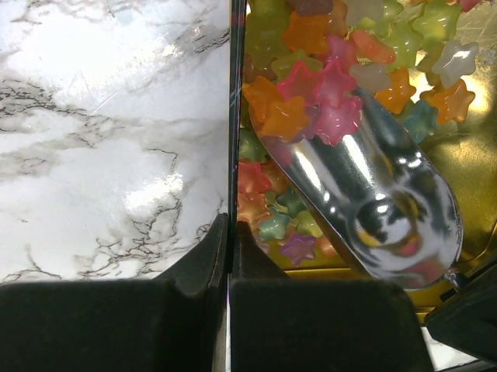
How far ahead of your fingertips is the shallow gold tin tray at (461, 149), counting only the way the gripper faces?

4.5 cm

Robot, is the shiny metal scoop under 20 cm from your finger tips?

Yes

Does reaching the shallow gold tin tray mean moving the hand left or right?

Right

